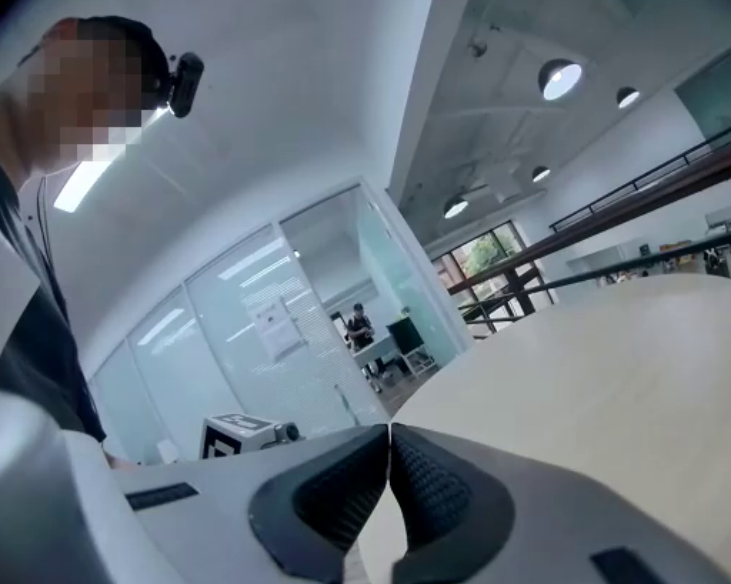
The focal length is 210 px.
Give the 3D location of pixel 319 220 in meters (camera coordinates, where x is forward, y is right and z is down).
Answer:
(2.213, -0.486, -0.742)

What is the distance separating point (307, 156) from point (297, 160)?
0.375 ft

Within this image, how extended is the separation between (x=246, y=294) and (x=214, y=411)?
3.860 feet

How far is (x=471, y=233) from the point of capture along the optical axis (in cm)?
542.8

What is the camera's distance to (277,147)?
2157 millimetres

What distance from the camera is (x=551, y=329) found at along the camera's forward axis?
1.745ft

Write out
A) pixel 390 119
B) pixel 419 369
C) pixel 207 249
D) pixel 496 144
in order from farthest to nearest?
pixel 496 144 → pixel 419 369 → pixel 207 249 → pixel 390 119

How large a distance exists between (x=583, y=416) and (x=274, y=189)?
2.590m

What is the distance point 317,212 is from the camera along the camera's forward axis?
2128 mm

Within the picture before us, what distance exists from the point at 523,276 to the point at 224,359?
24.677 ft

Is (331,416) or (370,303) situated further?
(370,303)

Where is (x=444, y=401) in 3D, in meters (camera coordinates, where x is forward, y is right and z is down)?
(0.560, 0.231, 0.325)

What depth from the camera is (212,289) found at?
1888 millimetres

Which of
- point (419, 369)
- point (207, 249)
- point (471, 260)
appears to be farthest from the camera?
point (471, 260)

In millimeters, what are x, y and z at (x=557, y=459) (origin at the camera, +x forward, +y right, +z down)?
(183, 273, 238)

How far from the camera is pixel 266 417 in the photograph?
171.7 centimetres

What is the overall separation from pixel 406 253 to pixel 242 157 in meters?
2.138

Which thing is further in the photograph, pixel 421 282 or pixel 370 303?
pixel 370 303

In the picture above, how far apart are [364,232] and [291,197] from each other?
917mm

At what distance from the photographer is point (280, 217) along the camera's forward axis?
6.544ft

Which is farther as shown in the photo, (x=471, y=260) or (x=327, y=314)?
(x=471, y=260)

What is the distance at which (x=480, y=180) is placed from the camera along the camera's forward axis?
12.941 ft

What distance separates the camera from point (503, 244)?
577.8 centimetres
